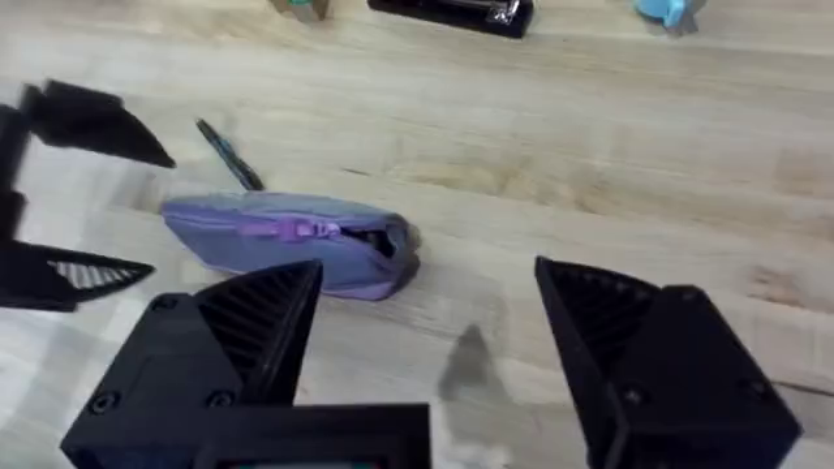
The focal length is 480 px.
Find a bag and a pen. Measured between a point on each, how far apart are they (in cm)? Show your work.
Bag: pixel (250, 232), depth ≈ 37.7 cm
Pen: pixel (241, 171), depth ≈ 50.6 cm
Offset across the image ≈ 8.5 cm
Depth offset = 50.6 - 37.7 = 12.9 cm
Total distance = √(offset across the image² + depth offset²) = √(8.5² + 12.9²) = 15.4 cm
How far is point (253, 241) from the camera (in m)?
0.389
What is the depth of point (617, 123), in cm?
43.5
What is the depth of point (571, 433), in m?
0.364
